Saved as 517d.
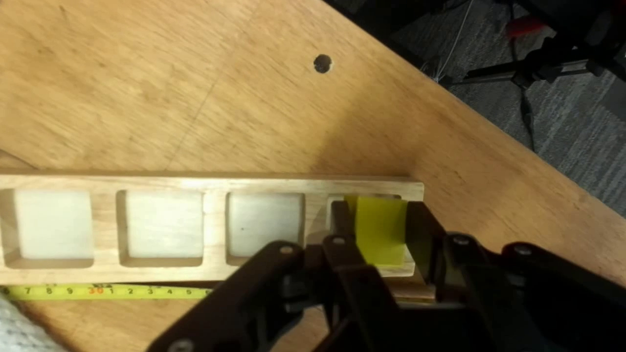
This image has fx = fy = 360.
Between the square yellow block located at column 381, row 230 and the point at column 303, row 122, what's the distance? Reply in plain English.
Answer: Around 67mm, point to point.
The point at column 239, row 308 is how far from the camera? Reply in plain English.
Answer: It's 92mm away.
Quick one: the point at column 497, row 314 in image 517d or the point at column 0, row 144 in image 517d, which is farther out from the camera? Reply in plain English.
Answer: The point at column 0, row 144 in image 517d is deeper.
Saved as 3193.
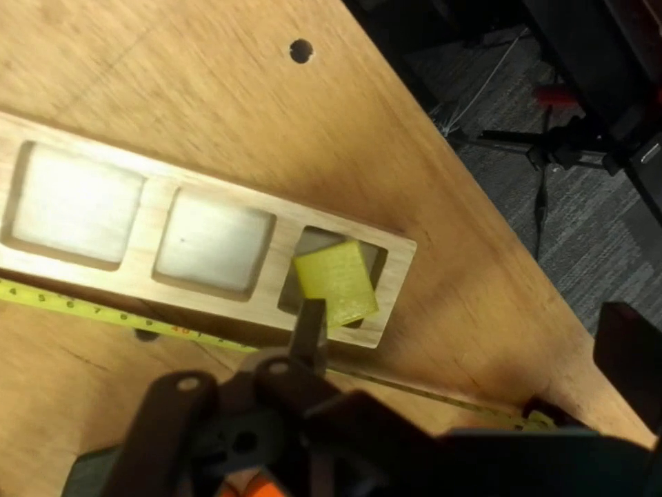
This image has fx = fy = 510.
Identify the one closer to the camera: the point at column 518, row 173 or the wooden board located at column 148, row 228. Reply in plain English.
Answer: The nearer one is the wooden board located at column 148, row 228.
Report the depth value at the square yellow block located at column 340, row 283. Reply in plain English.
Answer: Around 206mm.
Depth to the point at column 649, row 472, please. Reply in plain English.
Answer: I'd say 72mm.
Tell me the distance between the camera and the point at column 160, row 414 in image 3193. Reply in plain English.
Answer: Its depth is about 100mm.
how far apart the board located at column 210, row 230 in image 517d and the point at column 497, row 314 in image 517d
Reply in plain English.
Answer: My estimate is 134mm.
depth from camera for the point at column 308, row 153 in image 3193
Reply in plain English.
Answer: About 213mm.
